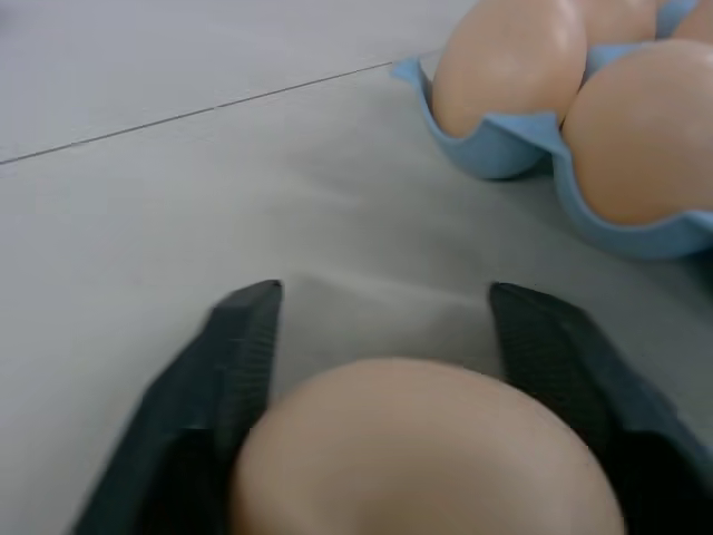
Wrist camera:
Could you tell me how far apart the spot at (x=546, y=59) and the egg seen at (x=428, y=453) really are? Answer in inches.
Looks like 3.6 inches.
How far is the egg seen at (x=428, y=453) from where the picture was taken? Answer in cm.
Estimated at 5.7 centimetres.
